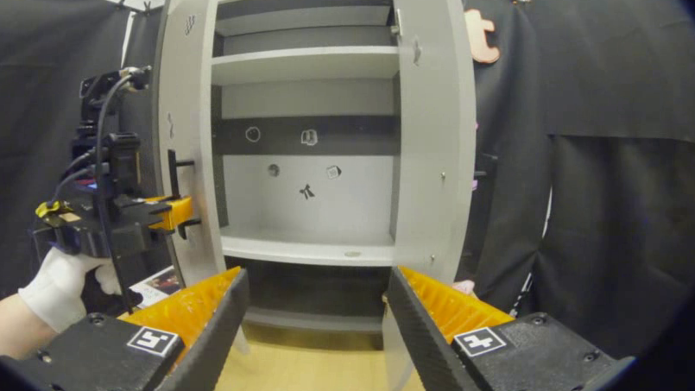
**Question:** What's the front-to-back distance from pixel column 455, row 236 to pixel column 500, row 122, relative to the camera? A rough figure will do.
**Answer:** Pixel column 500, row 122 is 726 millimetres farther back.

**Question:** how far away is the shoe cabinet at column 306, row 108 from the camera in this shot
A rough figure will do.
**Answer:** It's 743 millimetres away.

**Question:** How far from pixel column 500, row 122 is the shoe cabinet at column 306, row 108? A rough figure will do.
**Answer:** Around 774 millimetres.

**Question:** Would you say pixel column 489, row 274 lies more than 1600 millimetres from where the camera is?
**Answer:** no

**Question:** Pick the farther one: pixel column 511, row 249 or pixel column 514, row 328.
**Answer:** Pixel column 511, row 249.

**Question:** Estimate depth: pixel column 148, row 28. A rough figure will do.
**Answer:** 710 millimetres.

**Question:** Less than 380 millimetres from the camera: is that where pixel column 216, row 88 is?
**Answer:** no

